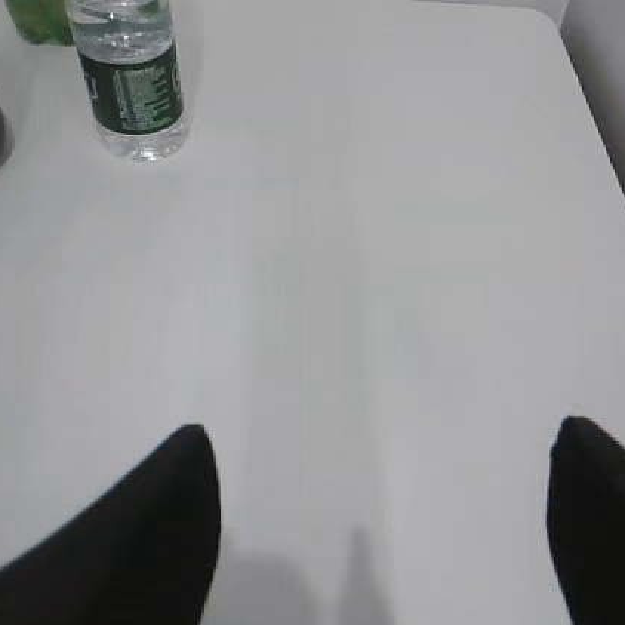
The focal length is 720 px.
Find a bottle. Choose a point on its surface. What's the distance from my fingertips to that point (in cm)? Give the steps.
Where the fingertips would meet: at (390, 480), depth ≈ 12.1 cm
Bottle: at (125, 45), depth ≈ 41.5 cm
Ahead = object depth − fingertip depth = 41.5 − 12.1 = 29.4 cm
Right of the fingertips ≈ -15.3 cm
Down from the fingertips ≈ -18.6 cm
Total distance = √(ahead² + right² + down²) = √(29.4² + (-15.3)² + (-18.6)²) = 38.0 cm
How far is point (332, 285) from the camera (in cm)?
43.1
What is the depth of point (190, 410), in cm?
37.2
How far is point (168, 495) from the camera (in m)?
0.095
